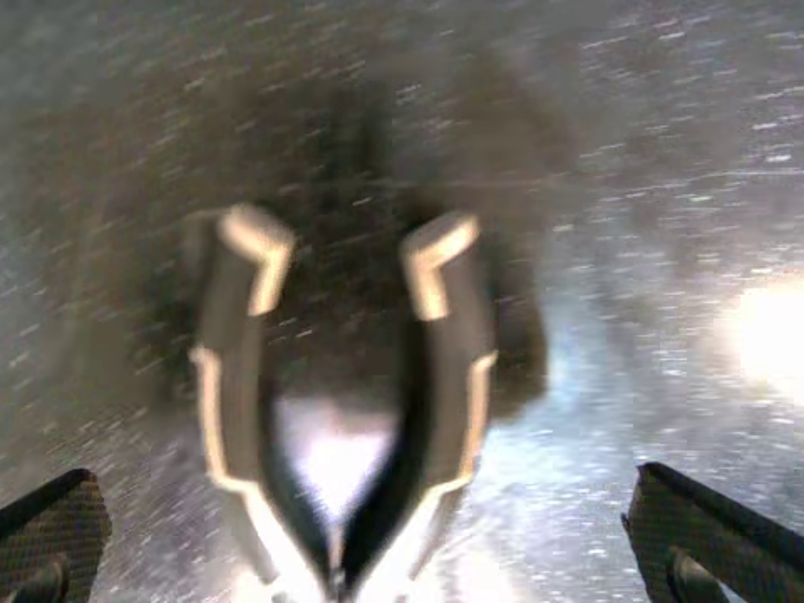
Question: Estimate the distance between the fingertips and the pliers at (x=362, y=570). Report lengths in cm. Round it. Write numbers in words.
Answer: Three centimetres.

